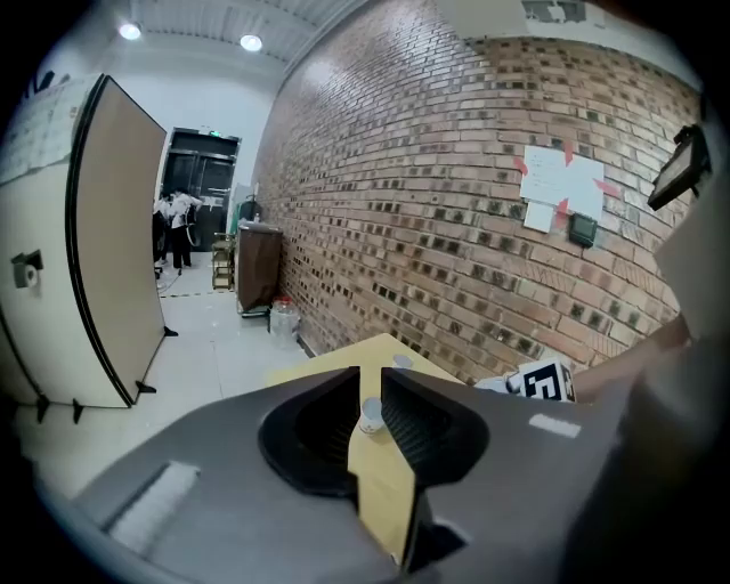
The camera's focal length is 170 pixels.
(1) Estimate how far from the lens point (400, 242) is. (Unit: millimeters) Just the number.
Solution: 797
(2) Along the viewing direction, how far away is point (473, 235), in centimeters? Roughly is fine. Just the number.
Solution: 57
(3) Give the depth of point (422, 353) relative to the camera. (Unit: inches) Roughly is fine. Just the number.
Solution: 29
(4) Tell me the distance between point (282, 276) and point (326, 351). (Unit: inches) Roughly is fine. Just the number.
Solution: 44
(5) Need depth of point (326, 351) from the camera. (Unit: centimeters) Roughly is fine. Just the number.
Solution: 132
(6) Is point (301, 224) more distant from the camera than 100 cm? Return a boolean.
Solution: True
